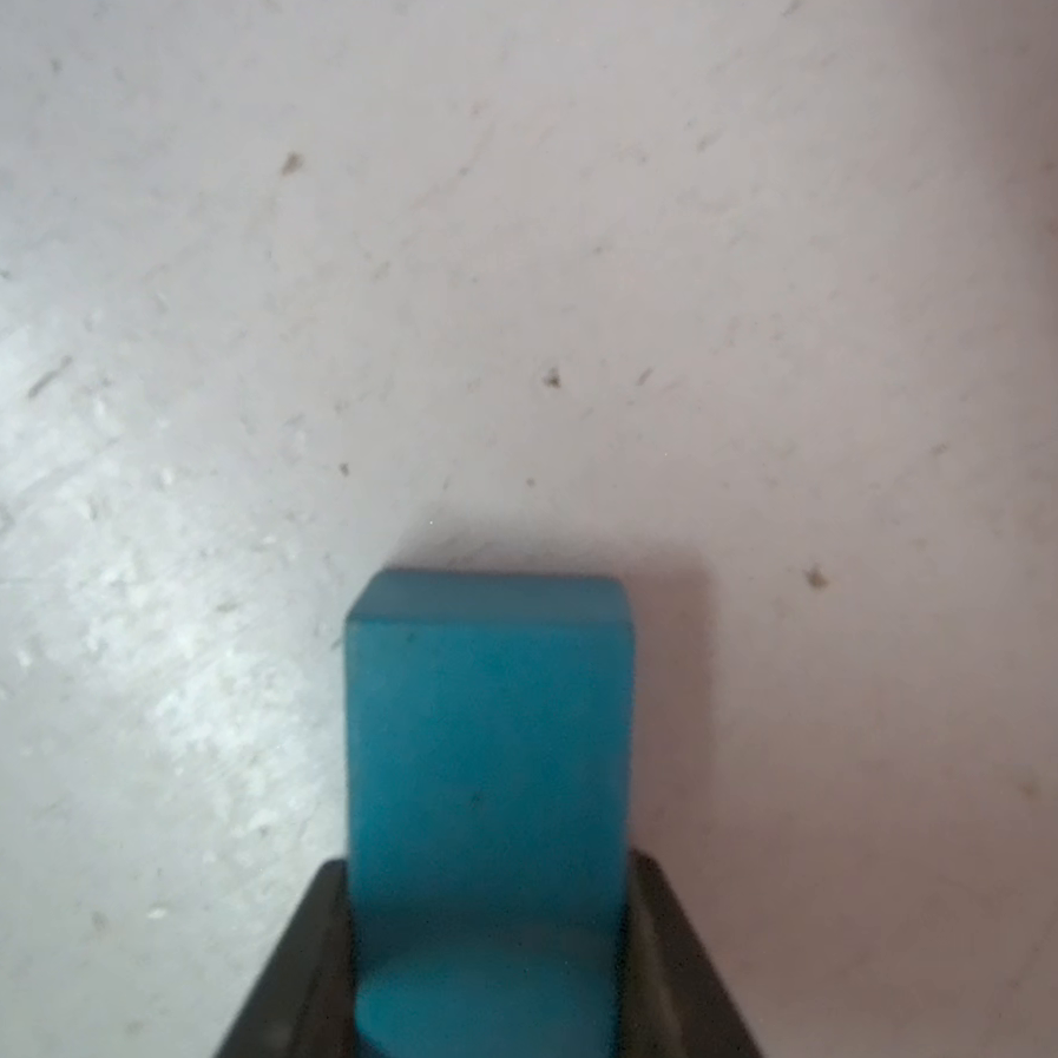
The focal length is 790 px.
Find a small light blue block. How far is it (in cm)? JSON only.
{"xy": [490, 665], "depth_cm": 7.7}
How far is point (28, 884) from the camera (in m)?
0.101
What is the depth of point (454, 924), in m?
0.082
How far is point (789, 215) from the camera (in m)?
0.087
